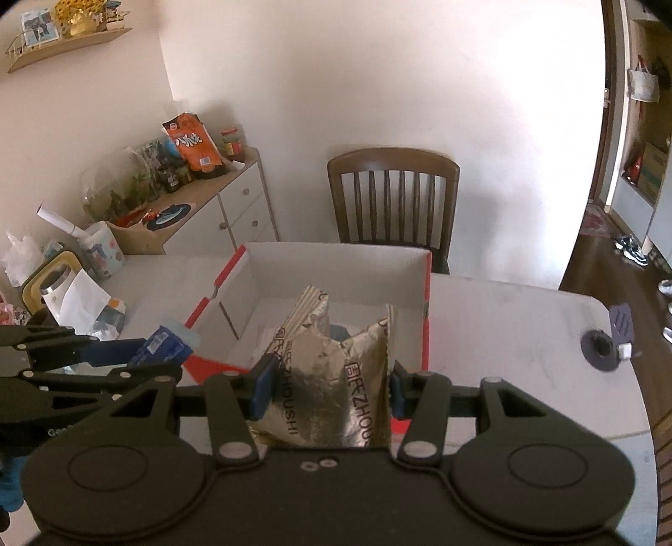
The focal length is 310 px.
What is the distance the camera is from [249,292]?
48.0 centimetres

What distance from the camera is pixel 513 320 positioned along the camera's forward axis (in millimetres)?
410

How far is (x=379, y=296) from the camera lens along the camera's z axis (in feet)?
1.493

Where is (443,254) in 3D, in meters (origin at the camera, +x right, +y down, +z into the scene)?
(0.411, -0.120, 1.075)

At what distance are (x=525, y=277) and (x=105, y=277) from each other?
1489 mm

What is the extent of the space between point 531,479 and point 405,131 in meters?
1.055

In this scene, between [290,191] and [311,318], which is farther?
[290,191]

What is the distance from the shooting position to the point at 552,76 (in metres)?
0.616

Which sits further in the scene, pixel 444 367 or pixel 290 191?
pixel 290 191

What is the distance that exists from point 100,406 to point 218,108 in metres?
1.196

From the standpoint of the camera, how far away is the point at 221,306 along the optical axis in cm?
40.8

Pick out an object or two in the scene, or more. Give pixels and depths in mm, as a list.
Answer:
- open box [336,269]: 443 mm
- chair [387,160]: 969 mm
- gold foil bag [331,378]: 114 mm
- sideboard [235,201]: 994 mm

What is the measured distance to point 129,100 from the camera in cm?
78.4

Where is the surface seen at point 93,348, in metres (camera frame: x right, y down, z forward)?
(-0.168, 0.044, 0.173)

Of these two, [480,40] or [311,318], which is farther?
[480,40]

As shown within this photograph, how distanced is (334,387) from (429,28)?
101.7cm

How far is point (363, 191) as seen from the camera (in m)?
1.085

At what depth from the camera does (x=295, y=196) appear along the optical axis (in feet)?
3.928
